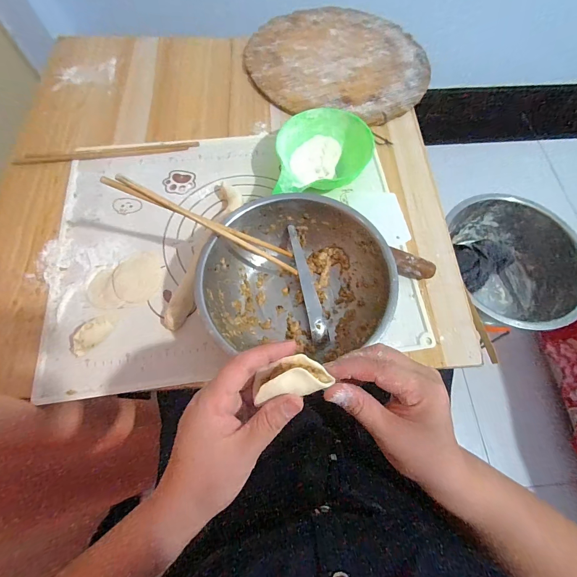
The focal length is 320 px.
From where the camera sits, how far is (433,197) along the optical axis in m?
0.51

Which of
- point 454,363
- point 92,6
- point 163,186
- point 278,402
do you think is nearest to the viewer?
point 278,402

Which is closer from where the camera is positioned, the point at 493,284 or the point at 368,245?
the point at 368,245

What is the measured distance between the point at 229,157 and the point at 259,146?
0.185 feet

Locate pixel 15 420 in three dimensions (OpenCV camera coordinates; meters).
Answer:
(-0.312, 0.152, 0.390)

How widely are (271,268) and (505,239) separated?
0.59 meters

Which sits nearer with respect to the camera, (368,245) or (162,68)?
(368,245)

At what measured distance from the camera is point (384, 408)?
0.23m

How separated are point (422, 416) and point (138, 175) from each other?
0.52 m

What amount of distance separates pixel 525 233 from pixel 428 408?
657 mm

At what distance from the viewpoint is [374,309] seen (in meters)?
0.40

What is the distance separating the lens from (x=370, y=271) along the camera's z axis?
0.42 m

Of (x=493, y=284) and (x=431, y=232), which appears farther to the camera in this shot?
(x=493, y=284)

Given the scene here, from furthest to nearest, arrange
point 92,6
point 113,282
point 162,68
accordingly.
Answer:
point 92,6, point 162,68, point 113,282

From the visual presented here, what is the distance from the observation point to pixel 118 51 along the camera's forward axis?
0.65m

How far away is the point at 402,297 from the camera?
1.463 ft

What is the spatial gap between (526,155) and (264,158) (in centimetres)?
138.9

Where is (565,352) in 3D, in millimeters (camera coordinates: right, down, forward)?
(737, 169, 803)

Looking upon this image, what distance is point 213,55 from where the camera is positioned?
64.9cm

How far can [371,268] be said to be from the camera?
0.41 metres

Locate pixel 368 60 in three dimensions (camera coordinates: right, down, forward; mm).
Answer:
(165, -467, 641)

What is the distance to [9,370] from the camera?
1.343ft

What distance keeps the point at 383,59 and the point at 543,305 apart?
0.62 metres
